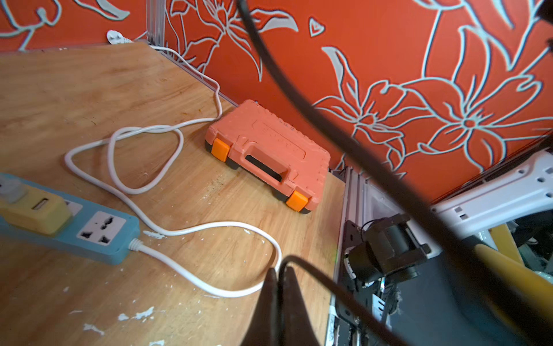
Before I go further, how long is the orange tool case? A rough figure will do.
Around 26 centimetres, longest side.
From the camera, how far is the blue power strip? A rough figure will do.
23 centimetres, roughly.
